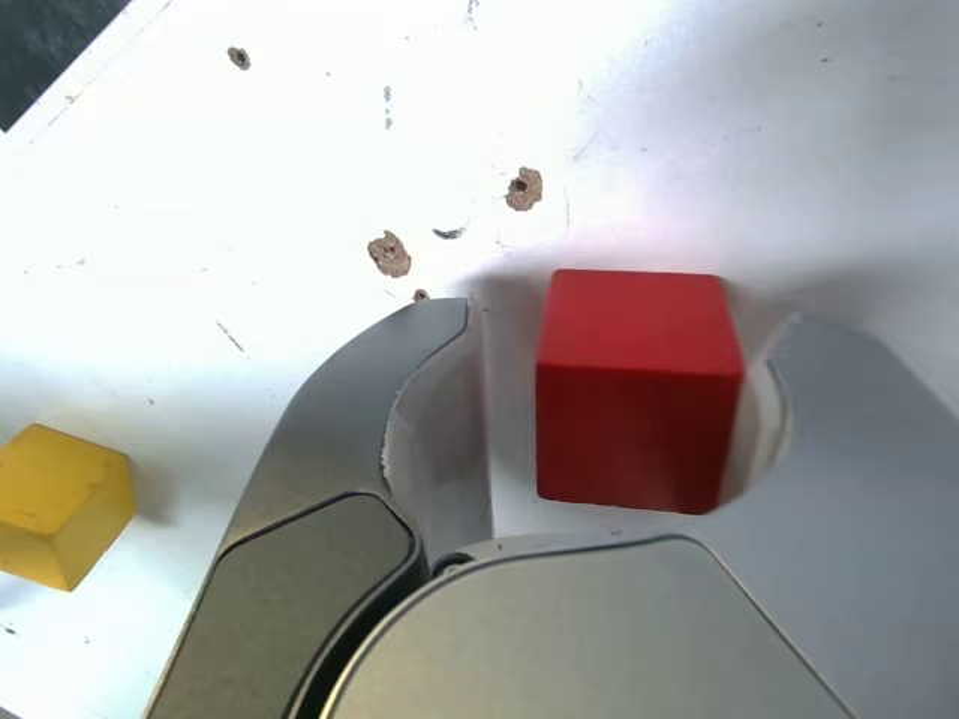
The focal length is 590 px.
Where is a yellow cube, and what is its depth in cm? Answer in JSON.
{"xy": [60, 504], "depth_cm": 20.7}
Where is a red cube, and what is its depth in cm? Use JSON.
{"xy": [637, 382], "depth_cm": 10.6}
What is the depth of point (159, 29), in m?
0.130
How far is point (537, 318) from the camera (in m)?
0.153
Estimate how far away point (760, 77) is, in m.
0.112
